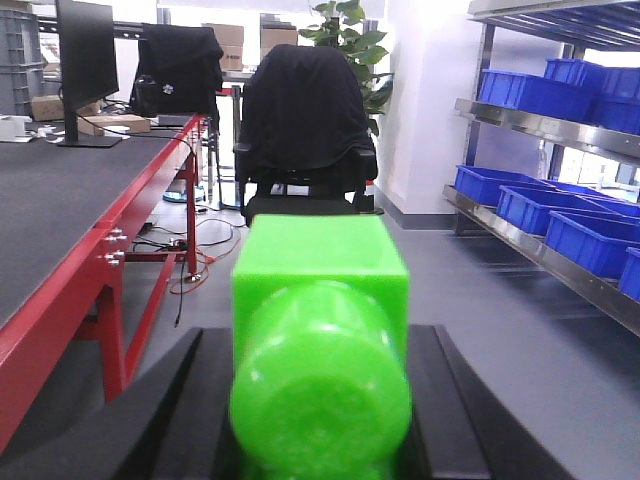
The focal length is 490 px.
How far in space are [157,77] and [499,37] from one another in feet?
6.64

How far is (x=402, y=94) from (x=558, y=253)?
1591 mm

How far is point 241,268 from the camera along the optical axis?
9.1cm

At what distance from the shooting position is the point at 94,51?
170.7cm

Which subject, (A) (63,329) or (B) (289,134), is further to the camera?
(B) (289,134)

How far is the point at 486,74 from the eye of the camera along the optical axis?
2672mm

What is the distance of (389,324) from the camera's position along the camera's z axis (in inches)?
3.43

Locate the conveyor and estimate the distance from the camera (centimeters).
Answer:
[61, 200], 111.0 centimeters

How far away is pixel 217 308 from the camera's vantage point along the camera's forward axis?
221.5 centimetres

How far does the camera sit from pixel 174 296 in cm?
229.7

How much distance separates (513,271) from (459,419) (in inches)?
114.86

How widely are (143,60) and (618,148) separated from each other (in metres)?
2.13

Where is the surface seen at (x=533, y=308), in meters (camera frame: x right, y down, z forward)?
(1.085, 0.436, 2.375)

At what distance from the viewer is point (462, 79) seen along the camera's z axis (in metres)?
3.00

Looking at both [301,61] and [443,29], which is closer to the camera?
[301,61]

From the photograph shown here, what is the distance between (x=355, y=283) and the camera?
0.294 ft

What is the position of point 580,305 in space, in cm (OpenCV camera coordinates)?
(133.8, 43.0, 242.8)

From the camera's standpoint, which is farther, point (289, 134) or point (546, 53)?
point (546, 53)
